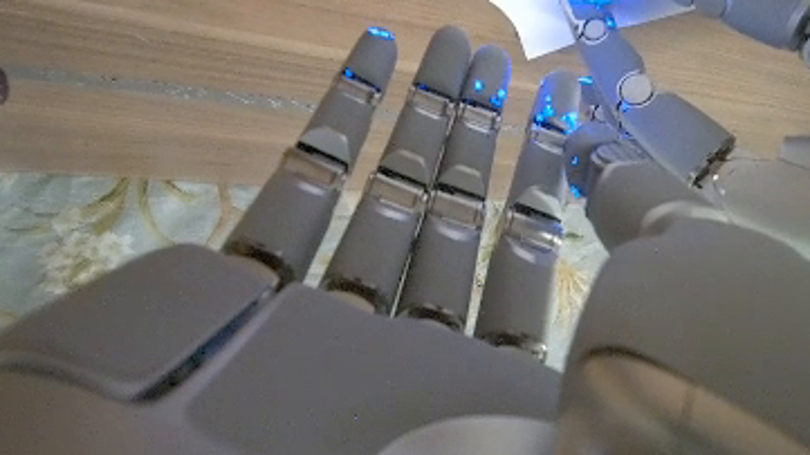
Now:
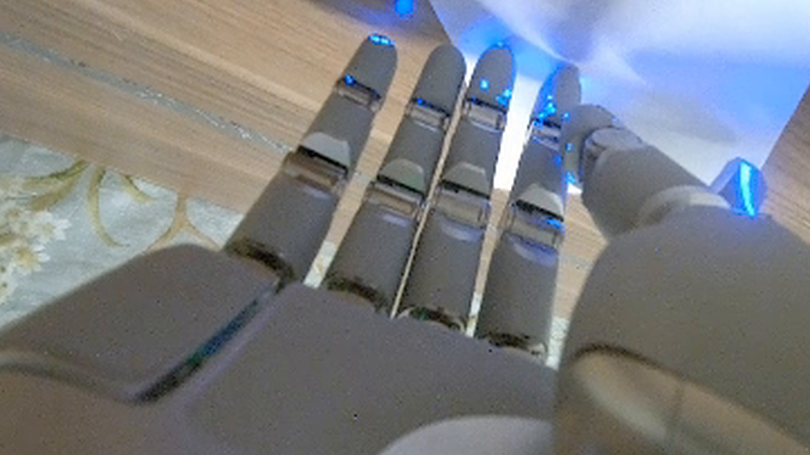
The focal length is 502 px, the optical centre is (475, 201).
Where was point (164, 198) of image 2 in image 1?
[207, 192]
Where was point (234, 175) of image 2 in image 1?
[270, 150]
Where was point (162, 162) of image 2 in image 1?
[199, 157]
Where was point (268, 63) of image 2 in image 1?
[288, 23]
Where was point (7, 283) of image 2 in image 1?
hidden
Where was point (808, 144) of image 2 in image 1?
out of view
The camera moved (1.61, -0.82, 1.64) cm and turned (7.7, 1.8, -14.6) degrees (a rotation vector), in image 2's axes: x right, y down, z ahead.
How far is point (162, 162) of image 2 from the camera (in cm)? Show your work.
In image 1: (199, 157)
Lens distortion: small
With the camera's turn undone = (199, 157) rotated by (-7.7, -1.8, 14.6) degrees = (193, 153)
Parallax in x = 193 - 162 = 31 px
Pixels from centre = 193 - 475 = -282 px
Depth = (focal length * move right - pixels from centre * move ahead) / parallax = (502 * 1.61 - (-282) * 1.64) / 31 = (808.22 - (-462.48)) / 31 = 1270.7 / 31 = 41.0 cm
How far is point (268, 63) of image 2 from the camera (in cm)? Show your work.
In image 1: (288, 23)
Lens distortion: small, but non-square pixels can throw off triangulation
Estimated depth ~ 22.2 cm
